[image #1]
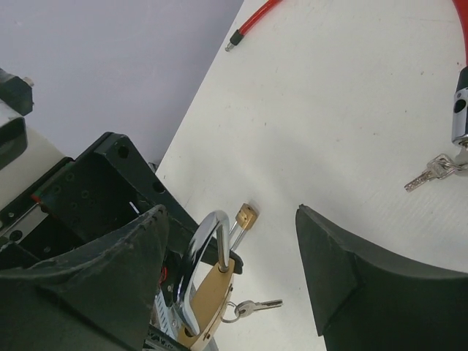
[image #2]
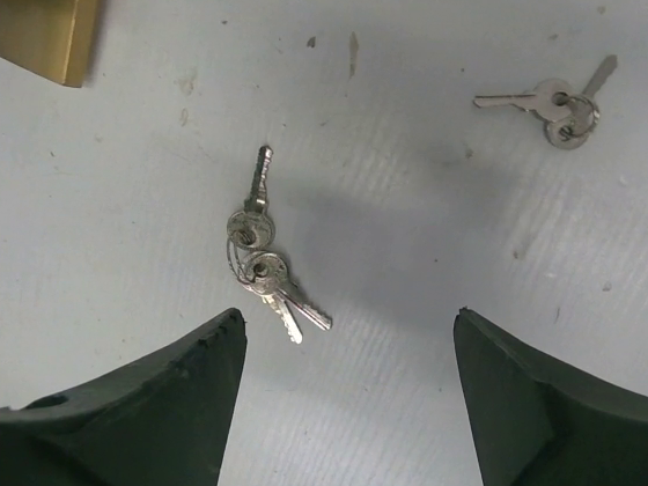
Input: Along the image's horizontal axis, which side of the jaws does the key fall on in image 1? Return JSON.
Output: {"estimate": "right"}
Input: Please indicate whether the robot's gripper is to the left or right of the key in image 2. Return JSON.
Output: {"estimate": "left"}
